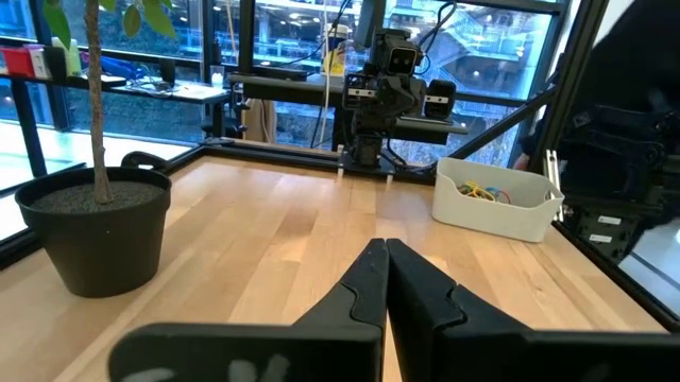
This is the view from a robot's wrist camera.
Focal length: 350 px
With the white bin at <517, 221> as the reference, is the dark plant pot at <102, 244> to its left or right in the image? left
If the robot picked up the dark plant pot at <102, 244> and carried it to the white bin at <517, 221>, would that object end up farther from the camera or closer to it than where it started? farther
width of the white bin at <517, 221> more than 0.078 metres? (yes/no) yes
